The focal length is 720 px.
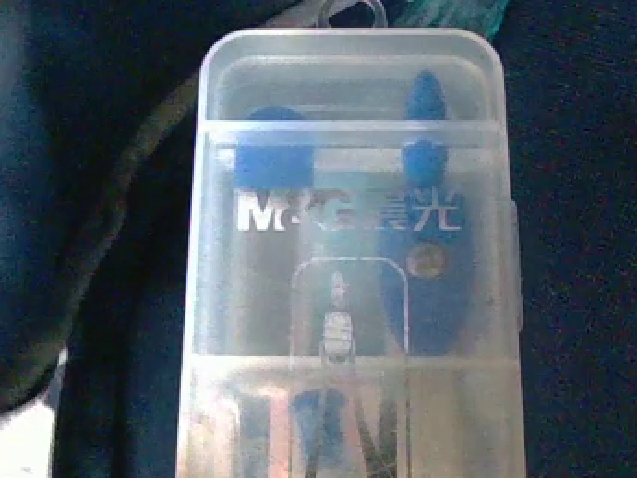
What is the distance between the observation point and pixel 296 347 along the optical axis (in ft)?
0.254

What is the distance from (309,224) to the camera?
3.20 inches

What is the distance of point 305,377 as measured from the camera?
0.076m

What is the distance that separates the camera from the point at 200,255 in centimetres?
8.1

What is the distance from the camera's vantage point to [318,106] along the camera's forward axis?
8.5cm

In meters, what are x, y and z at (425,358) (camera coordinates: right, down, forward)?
(0.011, 0.013, 0.076)

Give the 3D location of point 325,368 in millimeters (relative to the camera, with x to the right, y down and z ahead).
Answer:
(1, 14, 76)

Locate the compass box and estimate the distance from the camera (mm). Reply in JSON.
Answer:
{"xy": [353, 329], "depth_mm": 78}

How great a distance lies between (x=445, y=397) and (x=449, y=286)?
0.039 feet

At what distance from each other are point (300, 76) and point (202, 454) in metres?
0.044

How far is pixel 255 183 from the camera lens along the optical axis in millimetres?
83

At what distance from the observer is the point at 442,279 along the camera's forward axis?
79 mm

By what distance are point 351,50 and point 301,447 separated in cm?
4.6

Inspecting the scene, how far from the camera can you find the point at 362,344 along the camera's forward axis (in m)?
0.077
